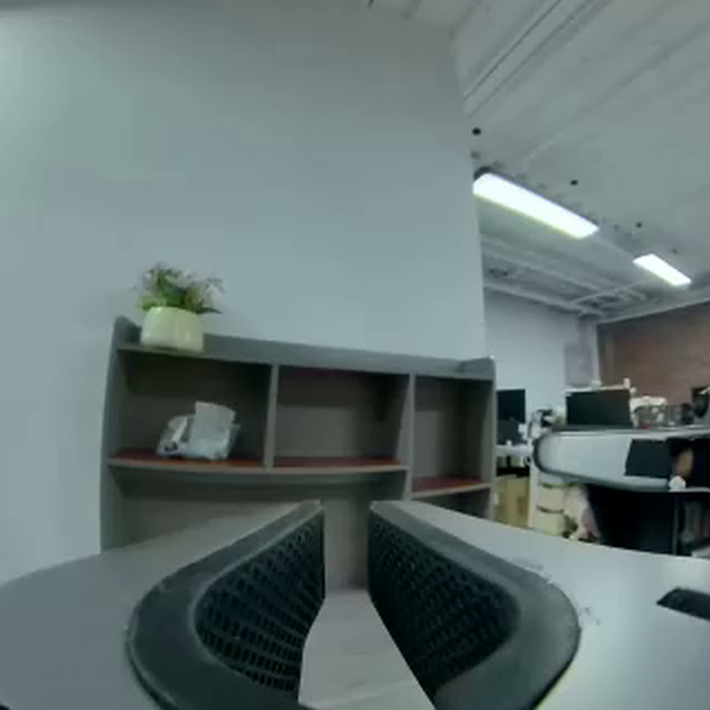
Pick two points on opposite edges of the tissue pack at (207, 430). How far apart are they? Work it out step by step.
True size ≈ 14.0 cm
Edge pixels: (165, 428), (236, 433)
Apparent size = √((236 - 165)² + (433 - 428)²) = 71 px
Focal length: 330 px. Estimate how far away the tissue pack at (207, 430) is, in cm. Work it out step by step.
Depth = focal length × true size / apparent size = 330 × 14.0 / 71 = 65.1 cm
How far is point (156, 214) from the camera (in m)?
0.746
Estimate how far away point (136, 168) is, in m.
0.746
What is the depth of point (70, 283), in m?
0.656
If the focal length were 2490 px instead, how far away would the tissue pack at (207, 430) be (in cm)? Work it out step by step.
Depth = focal length × true size / apparent size = 2490 × 14.0 / 71 = 491.0 cm
